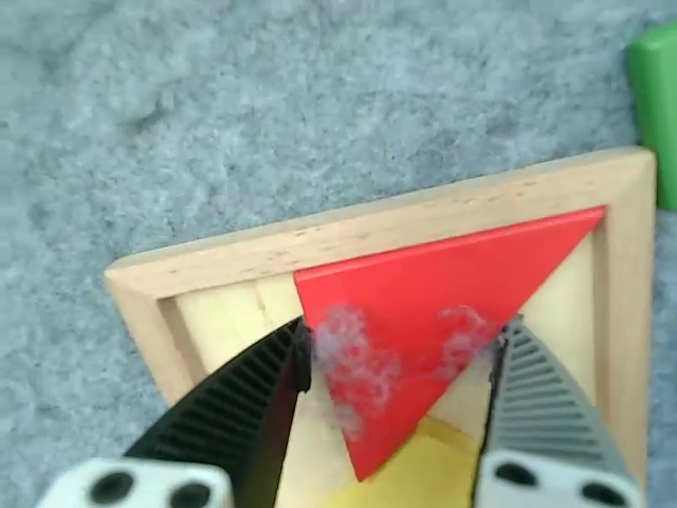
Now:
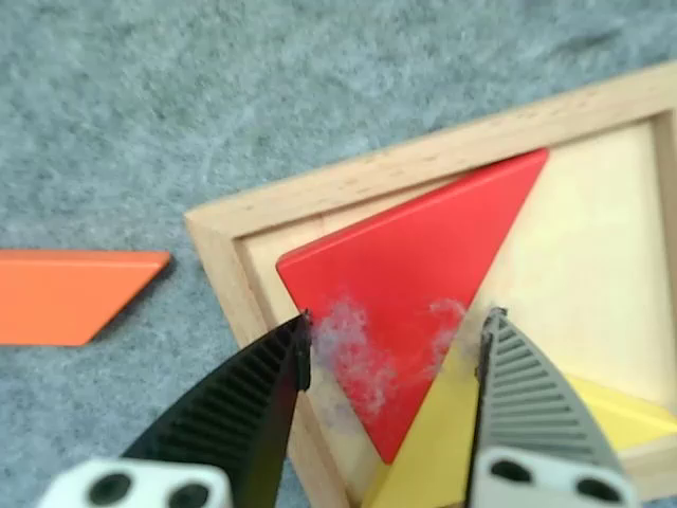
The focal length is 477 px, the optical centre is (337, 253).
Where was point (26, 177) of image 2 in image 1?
out of view
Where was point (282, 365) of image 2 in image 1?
on the gripper
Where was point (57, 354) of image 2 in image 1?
out of view
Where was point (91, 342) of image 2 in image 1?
out of view
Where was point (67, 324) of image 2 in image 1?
out of view
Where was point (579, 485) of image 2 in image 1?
on the gripper
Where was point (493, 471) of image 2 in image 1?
on the gripper
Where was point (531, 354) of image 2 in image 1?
on the gripper
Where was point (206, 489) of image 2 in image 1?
on the gripper
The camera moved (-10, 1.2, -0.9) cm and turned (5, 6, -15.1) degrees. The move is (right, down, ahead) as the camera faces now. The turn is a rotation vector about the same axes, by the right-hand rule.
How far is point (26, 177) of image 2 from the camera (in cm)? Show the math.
Same point in image 1: out of view, so can't triangulate
Estimated depth ≈ 12.3 cm
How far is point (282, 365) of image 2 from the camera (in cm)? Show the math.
Same point in image 1: it moves with the camera, so can't triangulate
Estimated depth ≈ 10.8 cm
